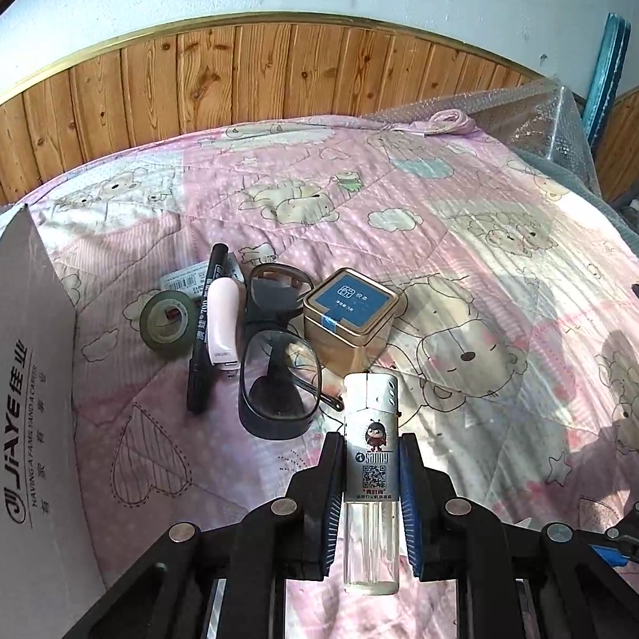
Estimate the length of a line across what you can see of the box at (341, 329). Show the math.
Actual span ~ 6.6 cm
Opposite edges: (322, 364), (369, 278)
Apparent span = sqrt((369 - 322)**2 + (364 - 278)**2) = 98 px
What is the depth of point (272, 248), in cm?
29.5
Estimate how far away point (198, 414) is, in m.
0.196
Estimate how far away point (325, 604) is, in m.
0.145
